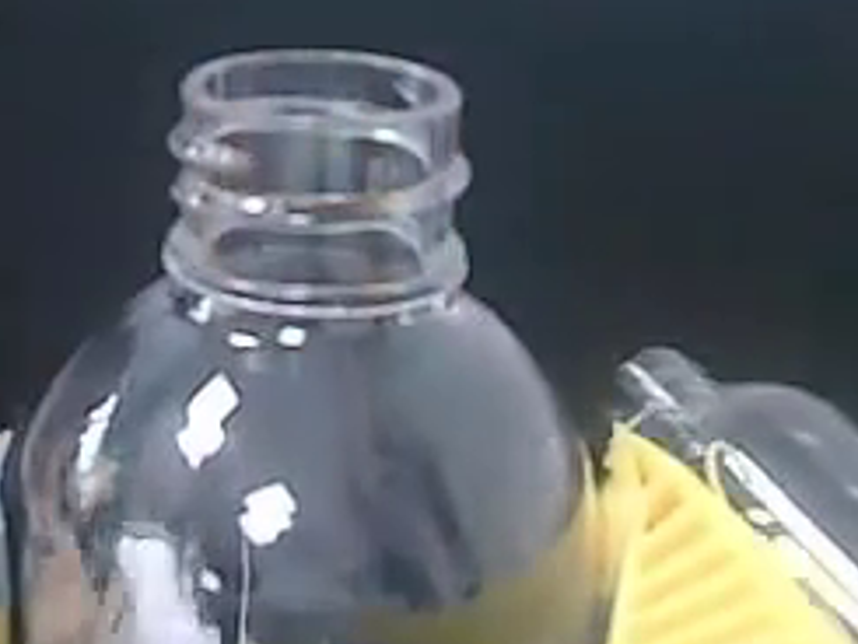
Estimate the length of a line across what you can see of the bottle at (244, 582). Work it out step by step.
Real size ≈ 4.0 cm
Edge pixels: (25, 588), (588, 573)
Size in pixels = √((588 - 25)² + (588 - 573)²) = 563 px
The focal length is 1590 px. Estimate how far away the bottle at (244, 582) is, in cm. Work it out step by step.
Depth = focal length · real size / size in pixels = 1590 · 4.0 / 563 = 11.3 cm
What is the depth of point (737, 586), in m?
0.109
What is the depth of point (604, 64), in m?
0.489
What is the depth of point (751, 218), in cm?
42.0
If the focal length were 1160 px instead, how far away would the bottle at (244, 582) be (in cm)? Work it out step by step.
Depth = focal length · real size / size in pixels = 1160 · 4.0 / 563 = 8.2 cm
